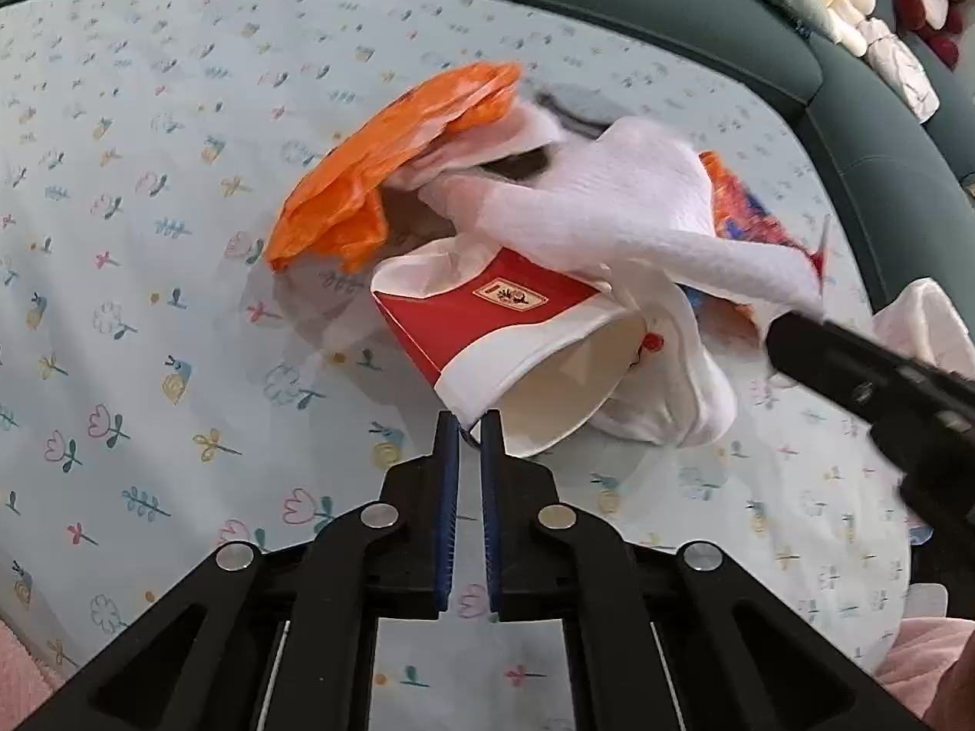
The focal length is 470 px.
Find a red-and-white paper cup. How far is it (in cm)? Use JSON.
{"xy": [499, 330], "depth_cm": 13.6}
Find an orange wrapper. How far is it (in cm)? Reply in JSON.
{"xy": [333, 212], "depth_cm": 16.1}
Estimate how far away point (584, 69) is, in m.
0.35
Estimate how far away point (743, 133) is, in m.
0.36
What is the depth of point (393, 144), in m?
0.17
